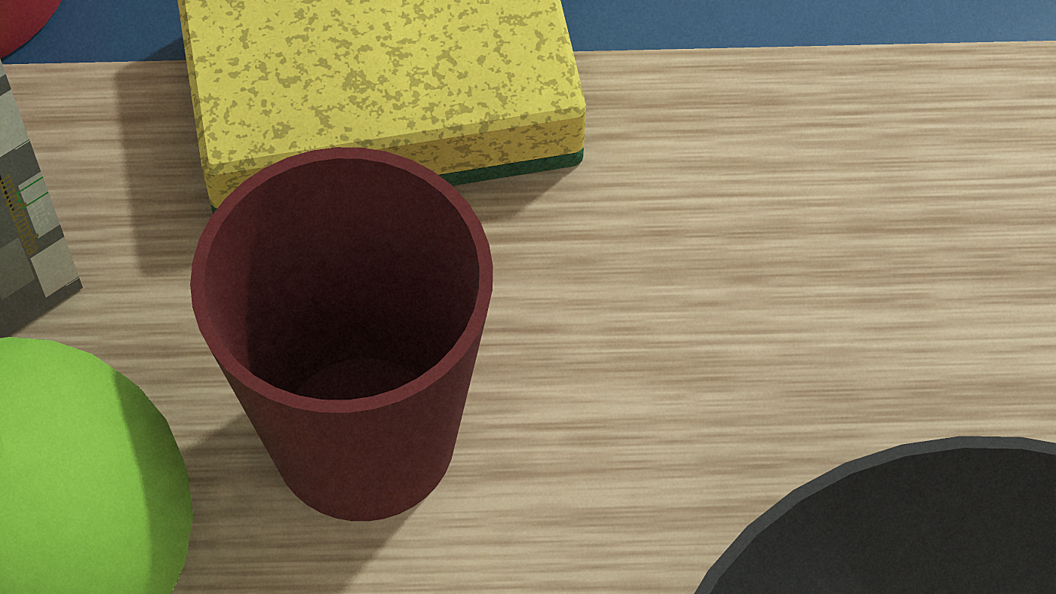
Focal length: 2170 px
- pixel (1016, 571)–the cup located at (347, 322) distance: 17.4 centimetres
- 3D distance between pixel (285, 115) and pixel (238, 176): 2.0 centimetres
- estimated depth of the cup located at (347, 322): 54.5 centimetres
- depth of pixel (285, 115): 56.6 centimetres
